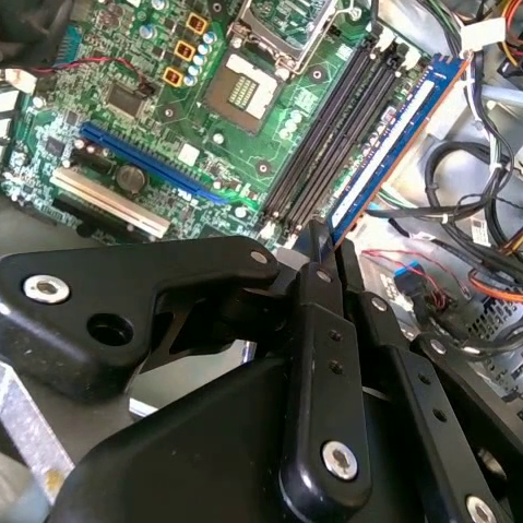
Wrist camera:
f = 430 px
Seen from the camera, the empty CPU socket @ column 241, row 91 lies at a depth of 11.7 in.
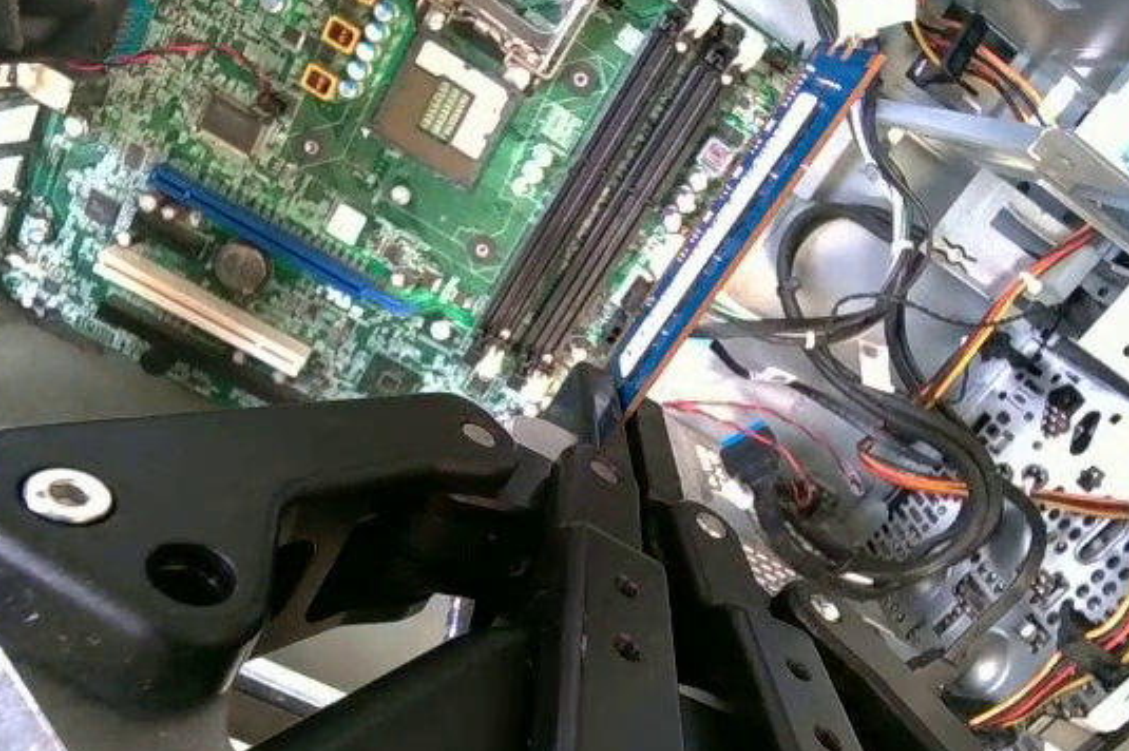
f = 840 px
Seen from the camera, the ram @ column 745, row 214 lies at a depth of 5.6 in.
